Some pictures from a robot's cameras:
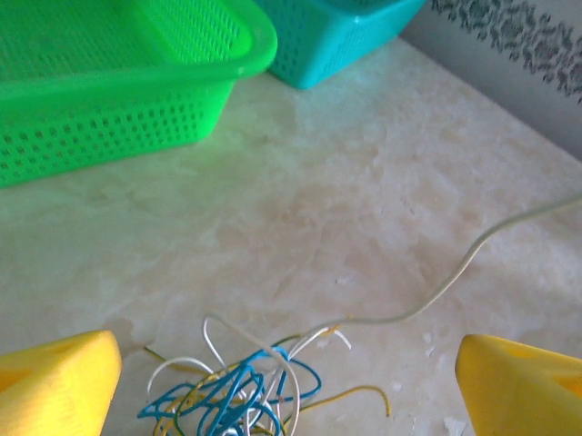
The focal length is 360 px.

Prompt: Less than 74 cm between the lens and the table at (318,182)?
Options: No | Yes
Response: Yes

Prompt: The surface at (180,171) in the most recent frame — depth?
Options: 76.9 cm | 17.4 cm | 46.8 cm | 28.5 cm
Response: 28.5 cm

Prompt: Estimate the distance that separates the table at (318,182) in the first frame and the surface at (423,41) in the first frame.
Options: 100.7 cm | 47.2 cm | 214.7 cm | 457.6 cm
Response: 47.2 cm

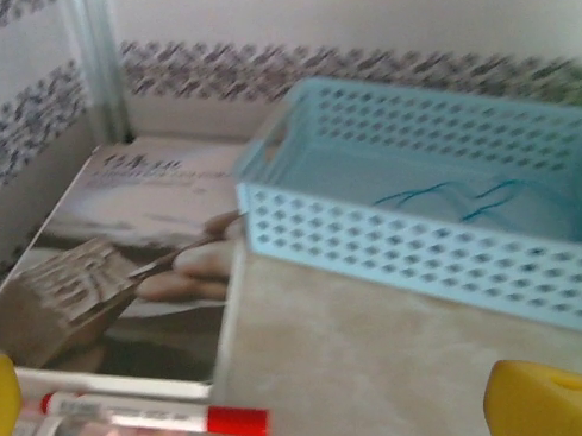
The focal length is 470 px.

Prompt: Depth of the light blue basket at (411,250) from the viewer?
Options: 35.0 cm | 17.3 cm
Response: 35.0 cm

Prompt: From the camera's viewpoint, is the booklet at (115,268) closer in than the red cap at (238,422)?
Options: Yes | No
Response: No

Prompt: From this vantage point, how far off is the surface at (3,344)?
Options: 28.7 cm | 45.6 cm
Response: 28.7 cm

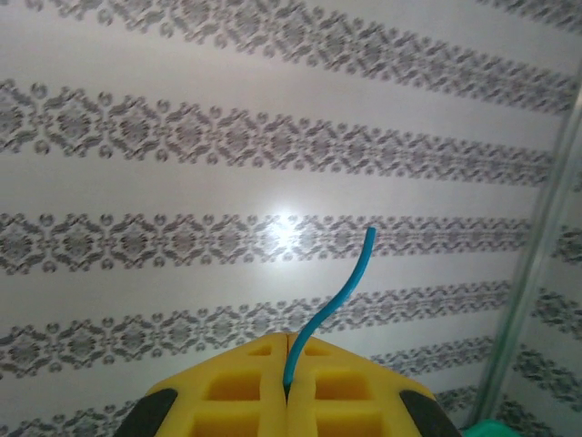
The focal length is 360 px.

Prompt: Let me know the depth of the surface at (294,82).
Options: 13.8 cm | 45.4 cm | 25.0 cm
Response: 45.4 cm

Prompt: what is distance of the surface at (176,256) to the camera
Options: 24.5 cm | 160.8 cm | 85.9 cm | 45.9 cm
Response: 45.9 cm

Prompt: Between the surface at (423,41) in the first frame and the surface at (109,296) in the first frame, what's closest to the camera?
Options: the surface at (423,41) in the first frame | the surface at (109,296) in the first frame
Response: the surface at (109,296) in the first frame

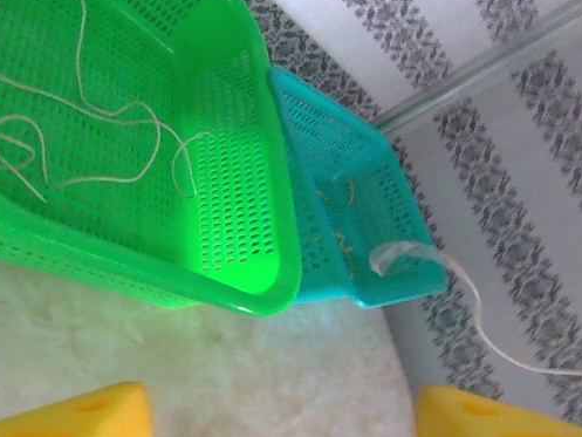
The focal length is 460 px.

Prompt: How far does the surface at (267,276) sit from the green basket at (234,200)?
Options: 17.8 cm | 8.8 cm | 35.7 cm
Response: 8.8 cm

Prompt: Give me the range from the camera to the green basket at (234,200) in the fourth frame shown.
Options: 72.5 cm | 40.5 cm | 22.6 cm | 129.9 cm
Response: 40.5 cm

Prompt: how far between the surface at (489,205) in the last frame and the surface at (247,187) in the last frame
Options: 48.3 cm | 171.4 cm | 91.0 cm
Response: 48.3 cm

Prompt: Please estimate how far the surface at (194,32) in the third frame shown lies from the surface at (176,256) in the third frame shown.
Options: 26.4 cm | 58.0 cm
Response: 26.4 cm

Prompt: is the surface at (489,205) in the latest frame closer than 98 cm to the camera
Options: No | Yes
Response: Yes

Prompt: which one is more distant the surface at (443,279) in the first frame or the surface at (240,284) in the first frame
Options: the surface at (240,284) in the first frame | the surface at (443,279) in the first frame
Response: the surface at (443,279) in the first frame

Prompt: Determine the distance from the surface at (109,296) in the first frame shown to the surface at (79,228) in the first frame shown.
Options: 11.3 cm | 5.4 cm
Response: 5.4 cm

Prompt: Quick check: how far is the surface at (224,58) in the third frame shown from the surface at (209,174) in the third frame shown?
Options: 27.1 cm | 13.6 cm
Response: 13.6 cm

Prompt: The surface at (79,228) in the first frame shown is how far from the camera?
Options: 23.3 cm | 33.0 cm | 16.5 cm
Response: 23.3 cm

